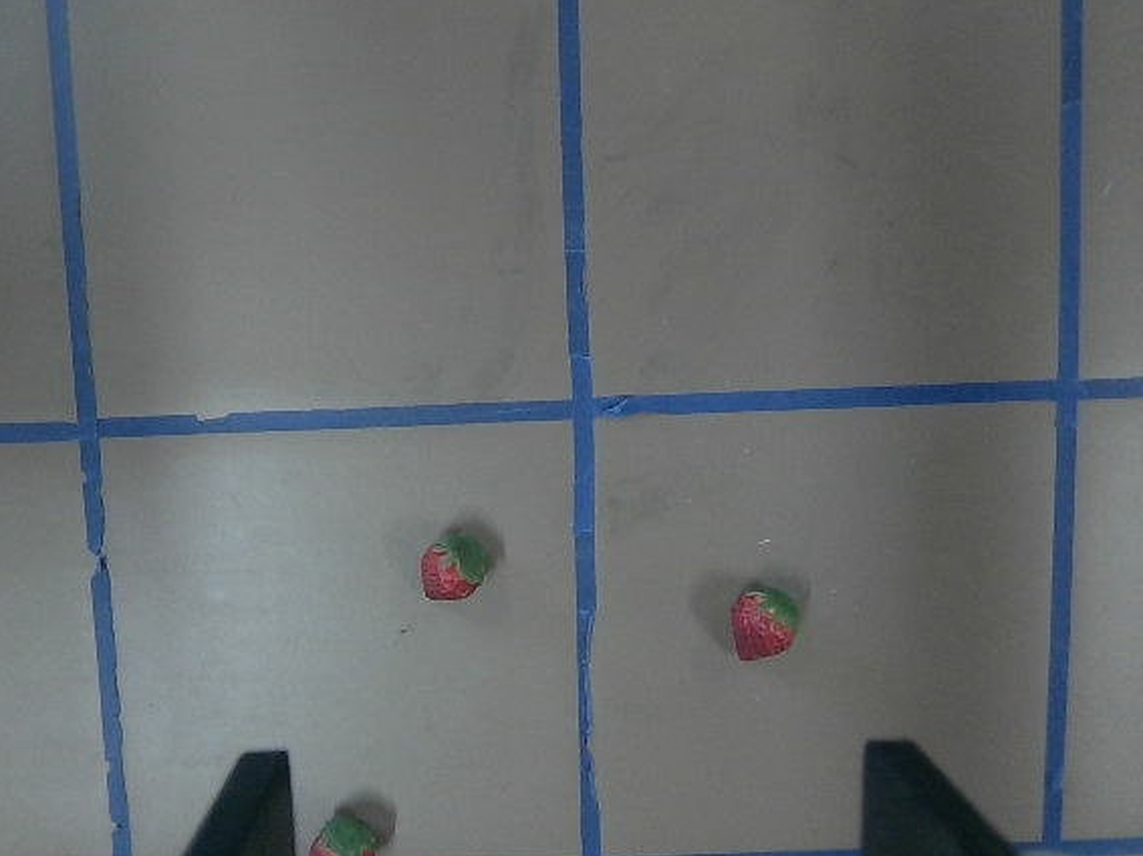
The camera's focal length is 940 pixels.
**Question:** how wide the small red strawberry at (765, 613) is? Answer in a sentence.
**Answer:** I'd put it at 30 mm.

